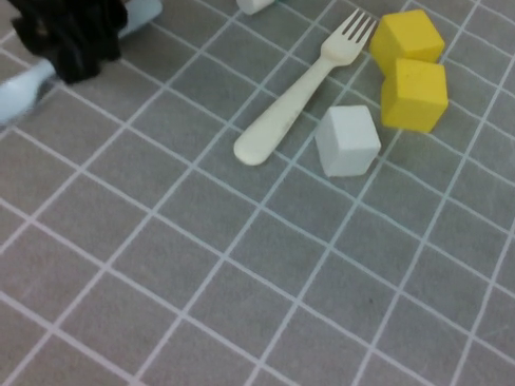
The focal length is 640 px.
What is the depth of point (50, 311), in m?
0.318
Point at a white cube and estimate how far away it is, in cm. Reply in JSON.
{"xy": [348, 142], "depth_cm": 37.7}
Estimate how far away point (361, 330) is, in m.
0.354
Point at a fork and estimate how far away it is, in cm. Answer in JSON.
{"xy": [343, 45], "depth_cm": 46.1}
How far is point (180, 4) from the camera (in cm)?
44.9
